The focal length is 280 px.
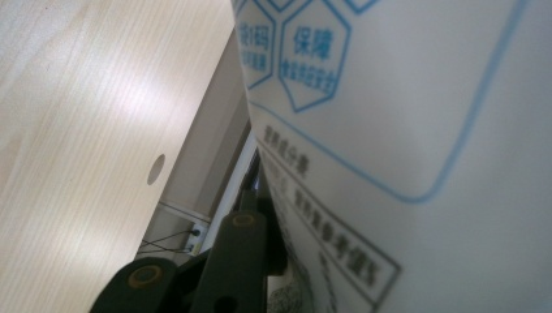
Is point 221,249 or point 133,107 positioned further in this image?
point 133,107

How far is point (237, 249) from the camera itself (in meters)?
0.07

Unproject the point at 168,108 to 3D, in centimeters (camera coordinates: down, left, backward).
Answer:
(-6.2, 14.1, -37.2)

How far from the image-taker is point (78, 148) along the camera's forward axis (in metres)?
0.22

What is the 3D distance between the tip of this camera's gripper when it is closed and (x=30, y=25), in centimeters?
15.2

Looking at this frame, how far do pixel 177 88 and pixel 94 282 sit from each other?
0.27m

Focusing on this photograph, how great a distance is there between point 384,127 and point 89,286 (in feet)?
1.38

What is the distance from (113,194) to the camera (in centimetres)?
31.1

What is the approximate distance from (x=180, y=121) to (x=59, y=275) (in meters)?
0.25

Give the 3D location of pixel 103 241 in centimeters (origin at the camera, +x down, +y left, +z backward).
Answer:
(10.2, 20.5, -33.5)

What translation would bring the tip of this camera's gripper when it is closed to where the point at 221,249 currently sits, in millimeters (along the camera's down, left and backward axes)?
(18, 23, 39)

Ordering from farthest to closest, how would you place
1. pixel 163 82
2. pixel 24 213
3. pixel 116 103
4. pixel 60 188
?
pixel 163 82 > pixel 116 103 > pixel 60 188 > pixel 24 213

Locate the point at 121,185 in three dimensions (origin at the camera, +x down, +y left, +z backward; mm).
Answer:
(34, 175, -321)

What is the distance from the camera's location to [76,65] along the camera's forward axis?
180 millimetres

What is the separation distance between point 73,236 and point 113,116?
0.12m

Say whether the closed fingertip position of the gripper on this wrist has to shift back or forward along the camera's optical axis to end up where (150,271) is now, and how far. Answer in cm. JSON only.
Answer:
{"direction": "back", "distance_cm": 4.3}

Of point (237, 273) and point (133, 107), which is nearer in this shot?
point (237, 273)

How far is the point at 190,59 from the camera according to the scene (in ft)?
1.25

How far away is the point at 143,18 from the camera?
0.768 feet

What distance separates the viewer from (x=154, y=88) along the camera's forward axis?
0.31 meters

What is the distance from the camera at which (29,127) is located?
16.3cm

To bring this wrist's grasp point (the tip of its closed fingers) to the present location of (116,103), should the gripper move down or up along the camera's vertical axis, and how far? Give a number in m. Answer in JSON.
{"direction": "up", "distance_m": 0.052}

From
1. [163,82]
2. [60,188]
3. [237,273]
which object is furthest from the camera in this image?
[163,82]

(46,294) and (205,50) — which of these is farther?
(205,50)

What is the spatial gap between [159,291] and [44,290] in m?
0.27

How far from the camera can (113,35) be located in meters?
0.20

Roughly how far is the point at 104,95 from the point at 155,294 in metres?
0.21
